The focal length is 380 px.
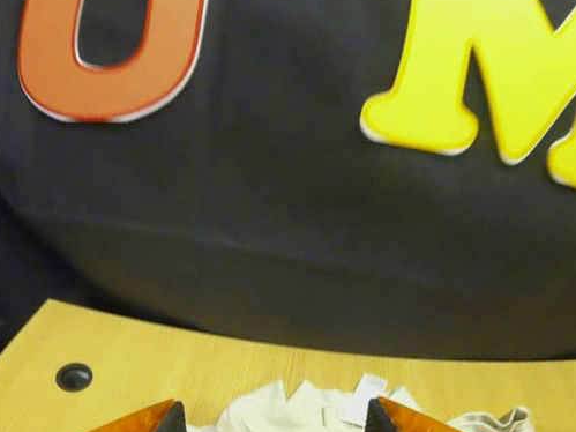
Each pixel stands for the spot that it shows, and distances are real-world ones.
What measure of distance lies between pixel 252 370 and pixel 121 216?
0.921 feet

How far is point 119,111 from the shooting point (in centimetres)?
35.8

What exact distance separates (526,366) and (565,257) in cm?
25.3

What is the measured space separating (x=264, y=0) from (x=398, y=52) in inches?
5.37

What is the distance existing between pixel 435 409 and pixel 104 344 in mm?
475

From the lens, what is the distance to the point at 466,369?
473 mm

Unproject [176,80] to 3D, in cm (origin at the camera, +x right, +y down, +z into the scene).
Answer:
(-11.2, -15.9, 34.2)

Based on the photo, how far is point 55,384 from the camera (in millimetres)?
364

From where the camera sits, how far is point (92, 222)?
42.6 cm

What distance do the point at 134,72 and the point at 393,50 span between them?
258mm

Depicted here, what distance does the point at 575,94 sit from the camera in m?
0.295

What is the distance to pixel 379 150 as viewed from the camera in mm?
357

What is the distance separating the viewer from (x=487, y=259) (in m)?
0.394

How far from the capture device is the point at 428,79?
317mm

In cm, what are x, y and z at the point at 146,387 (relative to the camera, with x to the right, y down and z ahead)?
(-18.1, 24.0, 39.2)

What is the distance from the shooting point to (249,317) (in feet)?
1.554

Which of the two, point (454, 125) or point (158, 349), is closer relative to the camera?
point (454, 125)

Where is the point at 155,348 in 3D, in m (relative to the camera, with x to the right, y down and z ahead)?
(-0.188, 0.206, 0.462)

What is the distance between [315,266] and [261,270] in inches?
2.58
